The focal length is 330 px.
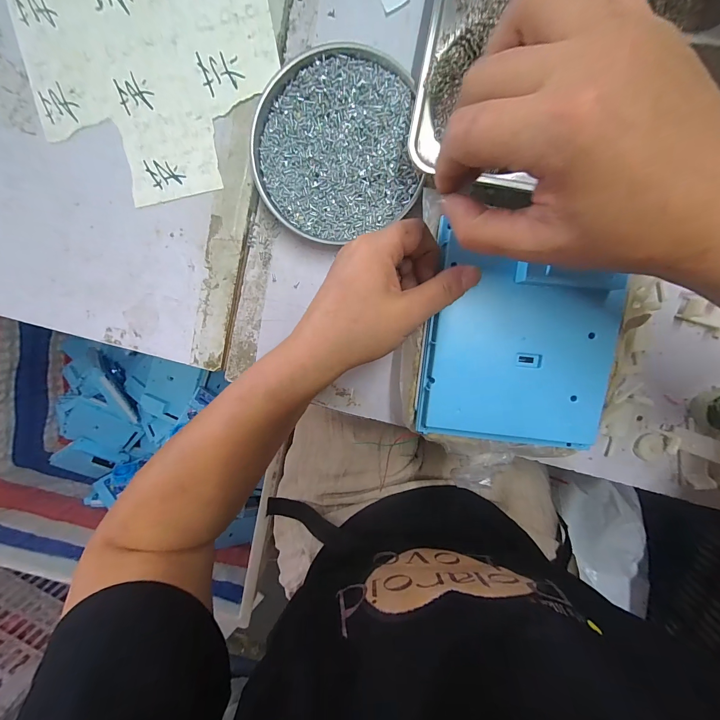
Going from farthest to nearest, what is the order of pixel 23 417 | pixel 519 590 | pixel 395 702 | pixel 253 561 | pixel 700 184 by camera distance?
pixel 23 417 → pixel 253 561 → pixel 519 590 → pixel 395 702 → pixel 700 184

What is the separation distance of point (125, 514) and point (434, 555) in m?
0.23

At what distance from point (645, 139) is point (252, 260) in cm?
26.5

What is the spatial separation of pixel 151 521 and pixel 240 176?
0.893 feet

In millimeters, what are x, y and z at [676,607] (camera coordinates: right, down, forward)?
(735, 574, 762)

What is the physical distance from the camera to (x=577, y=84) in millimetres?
107

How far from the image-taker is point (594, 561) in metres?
0.63

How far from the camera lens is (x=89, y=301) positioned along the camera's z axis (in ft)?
0.99

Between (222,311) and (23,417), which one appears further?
(23,417)

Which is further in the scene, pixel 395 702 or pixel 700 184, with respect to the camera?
pixel 395 702

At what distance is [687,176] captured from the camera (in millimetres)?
111

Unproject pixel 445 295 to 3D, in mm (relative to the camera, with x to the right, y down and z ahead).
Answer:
(54, -41, 208)

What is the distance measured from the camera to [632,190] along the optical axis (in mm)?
112

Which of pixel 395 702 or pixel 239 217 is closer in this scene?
pixel 395 702

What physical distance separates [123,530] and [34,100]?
359 mm

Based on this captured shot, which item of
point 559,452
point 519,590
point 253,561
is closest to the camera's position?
point 519,590

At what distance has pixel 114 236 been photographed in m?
0.29

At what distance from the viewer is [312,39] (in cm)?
26.2

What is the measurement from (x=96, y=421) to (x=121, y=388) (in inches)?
5.09

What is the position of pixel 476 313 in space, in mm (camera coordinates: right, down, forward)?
(80, -32, 227)

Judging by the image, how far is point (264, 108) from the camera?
0.25 metres

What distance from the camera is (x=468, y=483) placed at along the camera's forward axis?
0.855ft

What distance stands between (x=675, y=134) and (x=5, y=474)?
138.7 centimetres
